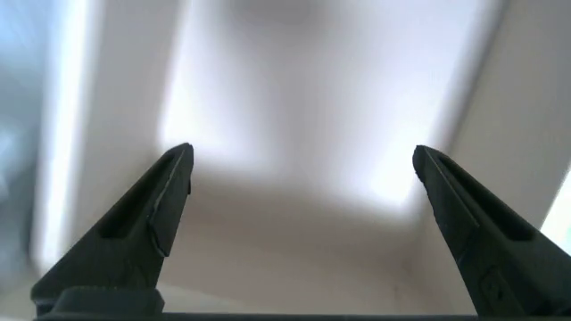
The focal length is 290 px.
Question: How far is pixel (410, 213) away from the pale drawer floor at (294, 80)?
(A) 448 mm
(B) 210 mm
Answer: B

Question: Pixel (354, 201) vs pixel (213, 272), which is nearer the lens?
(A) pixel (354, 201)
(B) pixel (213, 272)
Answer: B

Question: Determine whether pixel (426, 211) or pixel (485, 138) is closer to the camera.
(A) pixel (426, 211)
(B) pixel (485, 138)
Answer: B

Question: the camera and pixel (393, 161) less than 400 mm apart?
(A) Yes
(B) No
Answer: A

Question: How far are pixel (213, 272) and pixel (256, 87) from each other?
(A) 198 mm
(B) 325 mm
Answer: A

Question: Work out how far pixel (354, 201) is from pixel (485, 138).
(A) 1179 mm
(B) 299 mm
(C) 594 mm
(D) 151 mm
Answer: D

